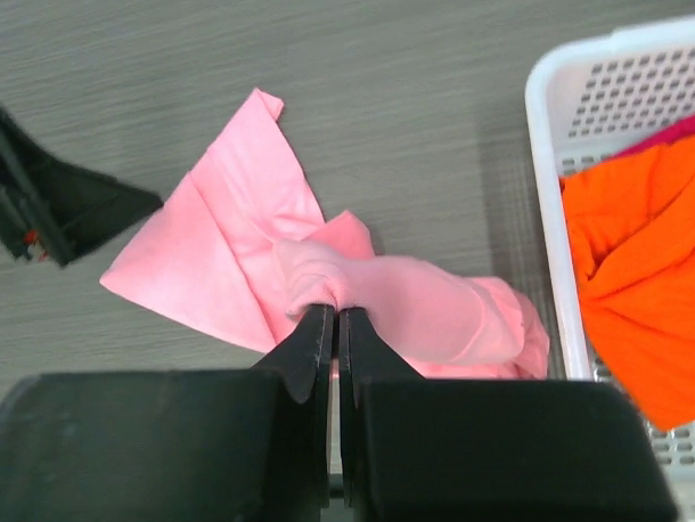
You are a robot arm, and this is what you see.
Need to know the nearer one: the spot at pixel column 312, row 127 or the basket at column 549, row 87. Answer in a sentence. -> The basket at column 549, row 87 is nearer.
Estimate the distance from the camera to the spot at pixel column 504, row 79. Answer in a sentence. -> The depth is 16.4 inches.
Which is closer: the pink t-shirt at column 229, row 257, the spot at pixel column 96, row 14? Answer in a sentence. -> The pink t-shirt at column 229, row 257 is closest.
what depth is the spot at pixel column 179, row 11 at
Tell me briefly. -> Depth: 20.1 inches.
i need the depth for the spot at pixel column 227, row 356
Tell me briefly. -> Looks like 16.8 inches.
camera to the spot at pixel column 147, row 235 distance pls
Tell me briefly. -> Maybe 18.1 inches.
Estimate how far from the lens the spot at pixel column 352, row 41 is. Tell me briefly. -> Approximately 18.0 inches.
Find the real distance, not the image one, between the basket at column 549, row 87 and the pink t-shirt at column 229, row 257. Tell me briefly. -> Roughly 12.2 inches in a straight line.
